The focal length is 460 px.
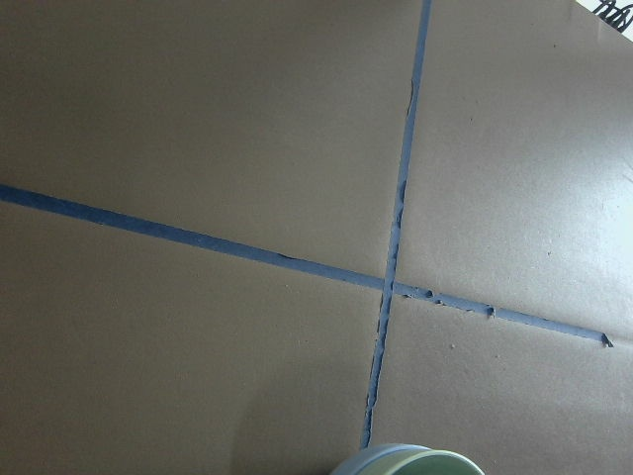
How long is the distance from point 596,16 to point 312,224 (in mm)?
494

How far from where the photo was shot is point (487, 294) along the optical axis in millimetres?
452

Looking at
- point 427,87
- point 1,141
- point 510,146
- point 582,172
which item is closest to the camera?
point 1,141

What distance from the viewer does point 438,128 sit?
445mm

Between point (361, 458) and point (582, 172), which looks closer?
point (361, 458)

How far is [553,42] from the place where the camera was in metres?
0.54

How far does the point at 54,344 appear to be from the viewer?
28.8cm

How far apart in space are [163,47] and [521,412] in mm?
461

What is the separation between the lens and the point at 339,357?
0.38 metres

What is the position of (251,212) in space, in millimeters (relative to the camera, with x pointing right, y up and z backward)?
(-50, 21, -353)

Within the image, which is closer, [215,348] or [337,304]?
[215,348]

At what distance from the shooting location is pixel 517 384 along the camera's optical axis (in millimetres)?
459

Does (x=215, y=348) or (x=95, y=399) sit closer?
(x=95, y=399)

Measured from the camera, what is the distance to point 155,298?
1.041 ft

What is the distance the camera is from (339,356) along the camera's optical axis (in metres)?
0.38

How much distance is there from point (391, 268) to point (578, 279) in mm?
253

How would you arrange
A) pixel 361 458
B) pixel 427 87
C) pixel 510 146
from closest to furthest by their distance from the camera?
1. pixel 361 458
2. pixel 427 87
3. pixel 510 146

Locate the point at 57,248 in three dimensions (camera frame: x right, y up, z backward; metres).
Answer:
(-0.166, -0.006, -0.294)

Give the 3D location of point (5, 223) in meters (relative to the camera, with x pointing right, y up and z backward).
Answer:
(-0.192, 0.010, -0.282)

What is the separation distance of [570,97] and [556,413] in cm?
35.7

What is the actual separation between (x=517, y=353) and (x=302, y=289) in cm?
24.7

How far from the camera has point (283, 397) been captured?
35.1cm

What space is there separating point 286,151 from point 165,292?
0.471 feet
